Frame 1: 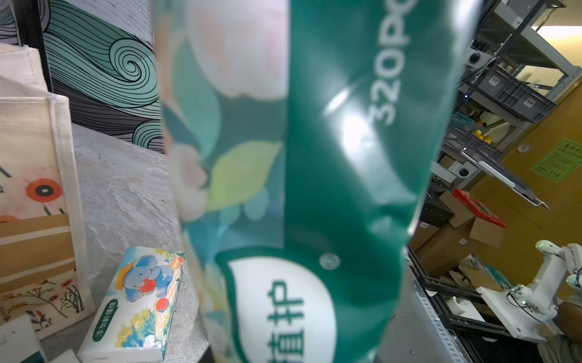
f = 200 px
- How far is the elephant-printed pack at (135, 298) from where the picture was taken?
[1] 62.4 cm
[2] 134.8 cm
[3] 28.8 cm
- 3
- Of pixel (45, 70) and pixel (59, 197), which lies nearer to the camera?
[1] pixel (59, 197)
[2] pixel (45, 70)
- 1
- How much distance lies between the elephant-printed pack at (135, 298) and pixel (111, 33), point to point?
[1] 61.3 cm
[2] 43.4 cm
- 1
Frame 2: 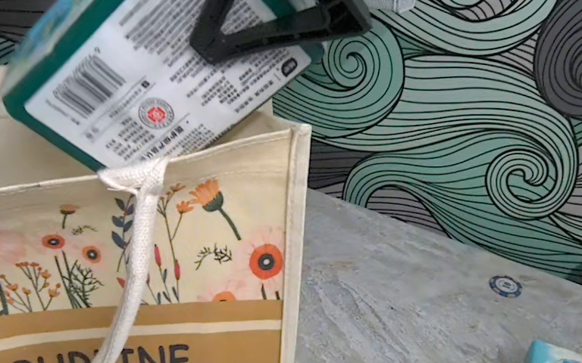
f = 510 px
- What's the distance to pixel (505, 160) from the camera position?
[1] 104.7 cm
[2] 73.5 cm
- 2
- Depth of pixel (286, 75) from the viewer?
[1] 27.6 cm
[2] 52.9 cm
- 1
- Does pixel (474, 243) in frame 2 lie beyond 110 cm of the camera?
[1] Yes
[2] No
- 2
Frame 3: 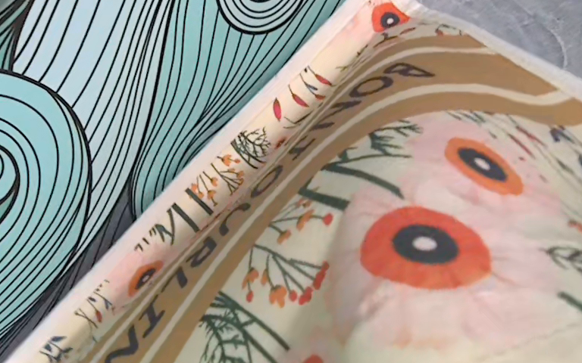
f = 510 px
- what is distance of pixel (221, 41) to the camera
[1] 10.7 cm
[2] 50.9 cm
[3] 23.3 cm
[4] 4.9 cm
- 2
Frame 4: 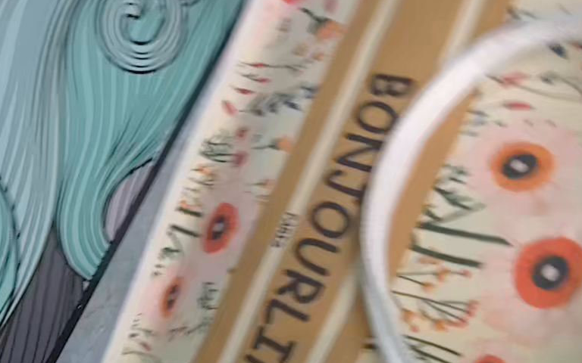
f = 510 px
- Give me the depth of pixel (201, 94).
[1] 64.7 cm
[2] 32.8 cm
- 1
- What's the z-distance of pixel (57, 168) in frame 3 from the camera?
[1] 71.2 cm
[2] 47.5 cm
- 2
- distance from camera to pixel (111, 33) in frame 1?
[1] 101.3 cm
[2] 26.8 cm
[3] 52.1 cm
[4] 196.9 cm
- 3
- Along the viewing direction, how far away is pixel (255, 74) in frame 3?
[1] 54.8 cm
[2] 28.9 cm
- 1
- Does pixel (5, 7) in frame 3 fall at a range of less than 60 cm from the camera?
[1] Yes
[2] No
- 1
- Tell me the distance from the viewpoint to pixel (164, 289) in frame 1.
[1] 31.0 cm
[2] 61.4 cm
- 1
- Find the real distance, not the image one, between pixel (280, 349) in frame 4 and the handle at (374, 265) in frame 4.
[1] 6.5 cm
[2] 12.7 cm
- 1
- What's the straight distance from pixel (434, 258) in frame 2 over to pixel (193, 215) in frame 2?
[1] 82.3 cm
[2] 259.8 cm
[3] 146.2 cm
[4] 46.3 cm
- 4
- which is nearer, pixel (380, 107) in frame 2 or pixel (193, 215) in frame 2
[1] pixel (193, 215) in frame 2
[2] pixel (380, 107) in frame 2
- 1
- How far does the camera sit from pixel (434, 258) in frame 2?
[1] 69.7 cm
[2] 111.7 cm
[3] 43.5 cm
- 1
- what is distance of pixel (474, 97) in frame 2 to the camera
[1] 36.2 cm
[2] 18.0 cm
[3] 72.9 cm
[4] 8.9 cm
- 3
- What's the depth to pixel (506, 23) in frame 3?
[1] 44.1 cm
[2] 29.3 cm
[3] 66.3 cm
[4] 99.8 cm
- 1
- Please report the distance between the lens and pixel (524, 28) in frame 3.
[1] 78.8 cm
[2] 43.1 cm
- 2
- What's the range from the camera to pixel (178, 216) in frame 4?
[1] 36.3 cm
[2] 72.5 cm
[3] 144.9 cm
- 1
